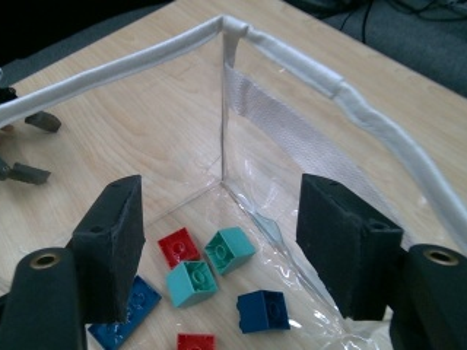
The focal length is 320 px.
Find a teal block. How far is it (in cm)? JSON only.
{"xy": [190, 280], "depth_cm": 28.4}
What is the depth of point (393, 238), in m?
0.067
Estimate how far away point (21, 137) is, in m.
0.422
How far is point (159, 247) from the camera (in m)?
0.328
